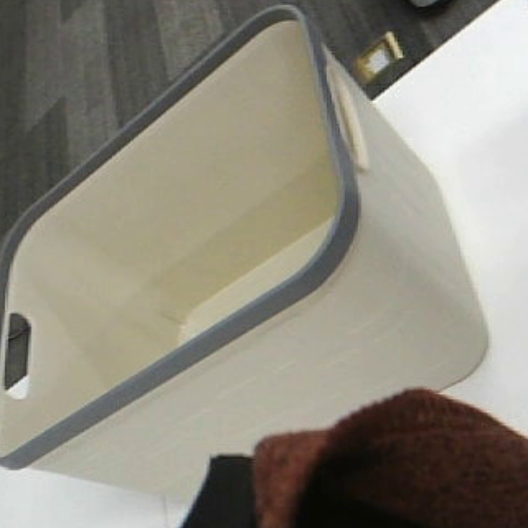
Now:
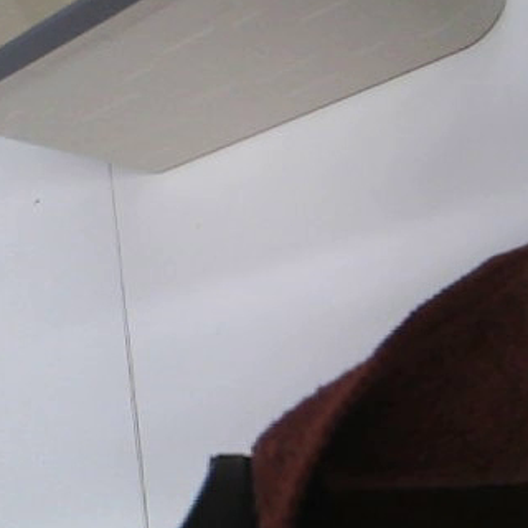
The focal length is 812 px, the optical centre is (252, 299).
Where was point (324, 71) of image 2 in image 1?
[349, 404]
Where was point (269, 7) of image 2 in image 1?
[301, 357]
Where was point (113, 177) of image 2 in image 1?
[170, 509]
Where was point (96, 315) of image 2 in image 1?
out of view
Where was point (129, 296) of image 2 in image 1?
out of view
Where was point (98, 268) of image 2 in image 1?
out of view
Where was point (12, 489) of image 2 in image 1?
out of view
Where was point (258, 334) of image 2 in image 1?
out of view
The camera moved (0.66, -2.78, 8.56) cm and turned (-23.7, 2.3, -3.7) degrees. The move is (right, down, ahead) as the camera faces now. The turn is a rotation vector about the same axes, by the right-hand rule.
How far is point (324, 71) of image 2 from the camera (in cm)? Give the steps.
Match in image 1: (349, 404)
Lens distortion: small
Without the rotation = (349, 404) rotated by (23.7, -2.3, 3.7) degrees = (322, 67)
Disparity in y = 67 − 71 = -4 px, too small to triangulate
Depth ≈ 49.6 cm
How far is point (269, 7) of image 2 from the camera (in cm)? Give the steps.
Match in image 1: (301, 357)
Lens distortion: small
Without the rotation = (301, 357) rotated by (23.7, -2.3, 3.7) degrees = (277, 12)
Disparity in x = 277 − 269 = 8 px, too small to triangulate
Depth ≈ 41.7 cm
